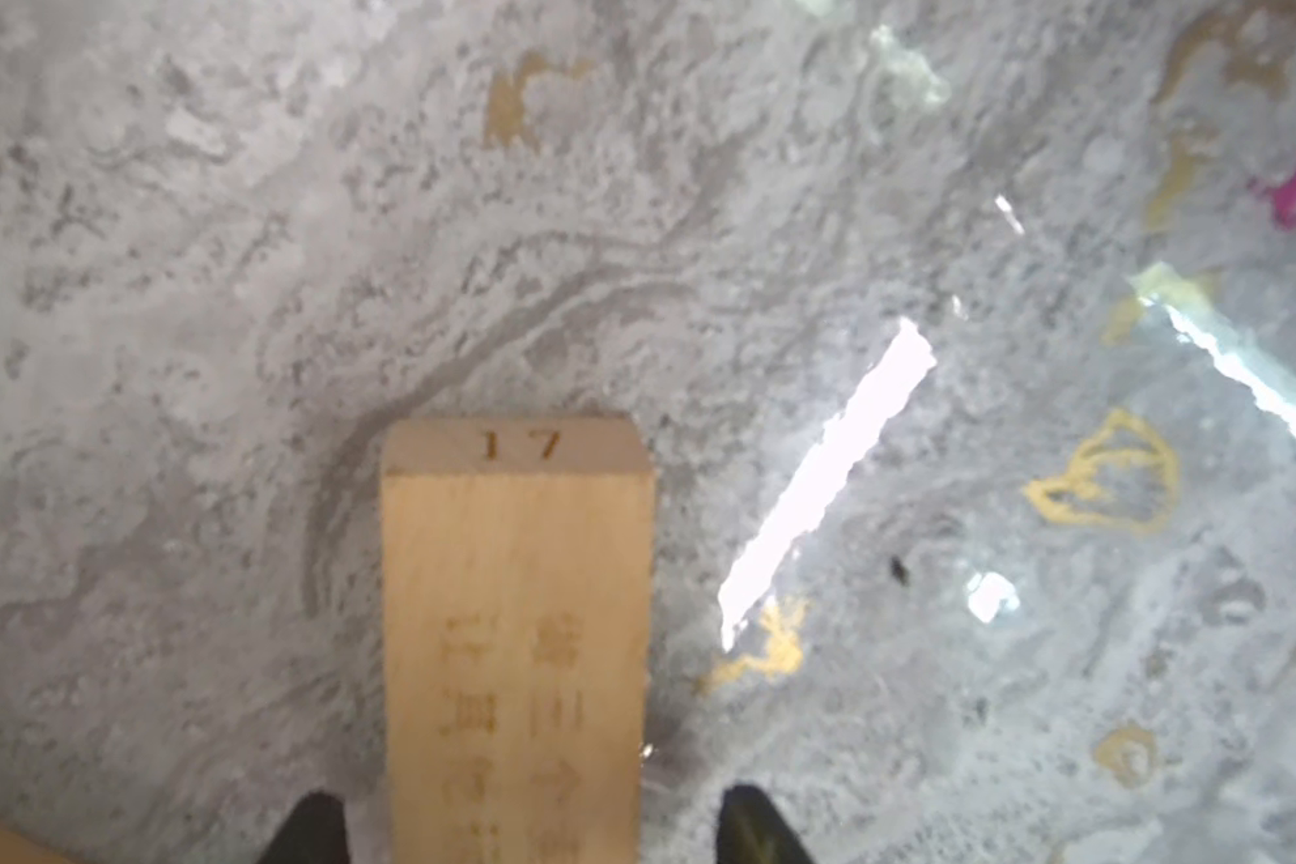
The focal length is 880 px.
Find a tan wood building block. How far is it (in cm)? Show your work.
Location: (513, 505)
Edge pixels: (390, 773), (638, 773)
Apparent size = 638 - 390 = 248 px
True size: about 2.4 cm
Depth = focal length * true size / apparent size = 880 * 2.4 / 248 = 8.5 cm
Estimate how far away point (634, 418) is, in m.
0.09
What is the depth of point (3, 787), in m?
0.10
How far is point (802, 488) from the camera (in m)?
0.10
